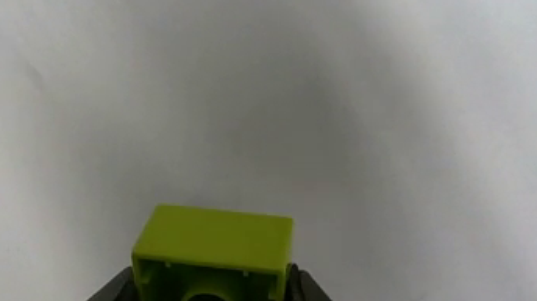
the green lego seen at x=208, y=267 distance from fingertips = 0.016 metres
